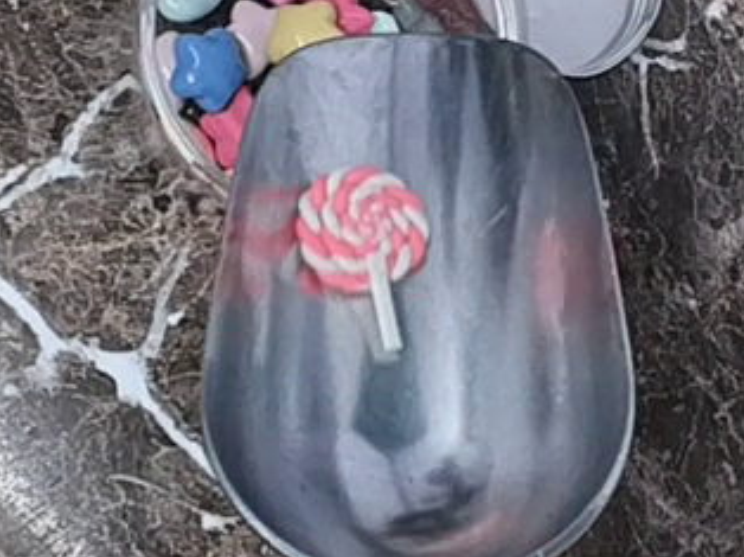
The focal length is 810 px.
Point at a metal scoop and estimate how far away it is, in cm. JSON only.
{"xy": [427, 472], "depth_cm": 9.4}
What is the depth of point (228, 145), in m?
0.229
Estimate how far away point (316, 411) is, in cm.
9.6
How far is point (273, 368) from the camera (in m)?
0.098
